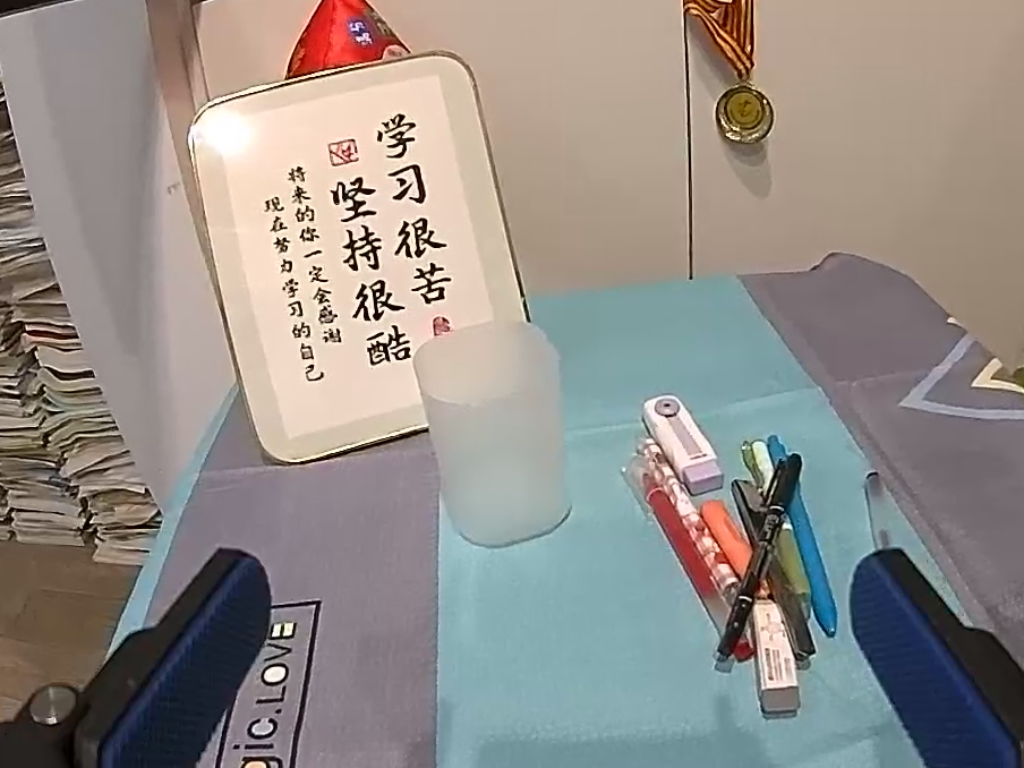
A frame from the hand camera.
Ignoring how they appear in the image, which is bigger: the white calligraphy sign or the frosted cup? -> the white calligraphy sign
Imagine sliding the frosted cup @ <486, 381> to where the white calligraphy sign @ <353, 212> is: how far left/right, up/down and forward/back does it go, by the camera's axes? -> left 9.9cm, then up 10.3cm, then forward 10.2cm
